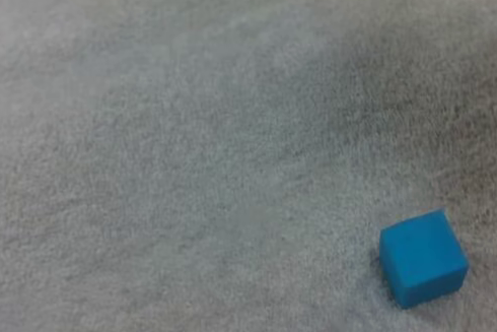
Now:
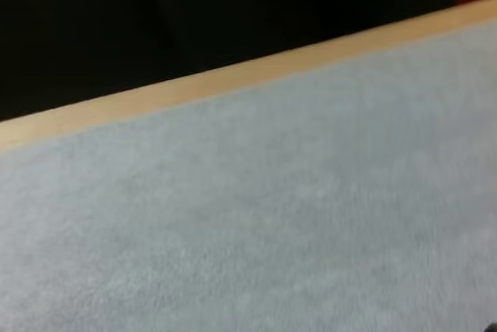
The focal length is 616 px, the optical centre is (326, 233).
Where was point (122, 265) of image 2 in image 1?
[55, 21]
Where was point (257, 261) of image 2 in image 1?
[186, 7]
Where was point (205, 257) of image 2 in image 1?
[135, 7]
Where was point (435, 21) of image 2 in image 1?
out of view
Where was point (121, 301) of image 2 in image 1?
[58, 51]
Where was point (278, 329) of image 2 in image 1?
[210, 63]
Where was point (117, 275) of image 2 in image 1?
[51, 30]
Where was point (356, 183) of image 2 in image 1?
out of view
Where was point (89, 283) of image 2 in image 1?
[25, 39]
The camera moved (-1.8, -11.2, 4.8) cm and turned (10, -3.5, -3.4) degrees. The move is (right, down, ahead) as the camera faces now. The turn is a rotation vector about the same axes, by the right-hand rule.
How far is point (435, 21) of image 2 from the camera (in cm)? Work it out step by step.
Same point in image 1: out of view, so can't triangulate
Estimated depth ≈ 58.3 cm
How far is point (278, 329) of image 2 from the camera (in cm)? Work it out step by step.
Same point in image 1: (210, 63)
Lens distortion: small
With the camera's turn undone = (210, 63) rotated by (-10, 3.5, 3.4) degrees = (258, 170)
Shift in y = 170 − 329 = -159 px
Pixels from centre = 170 − 233 = -63 px
Depth = (focal length × move down − pixels from centre × move ahead) ÷ shift = (616 × (-11.2) − (-63) × 4.8) ÷ (-159) = (-6899.2 − (-302.4)) ÷ (-159) = -6596.8 ÷ (-159) = 41.5 cm
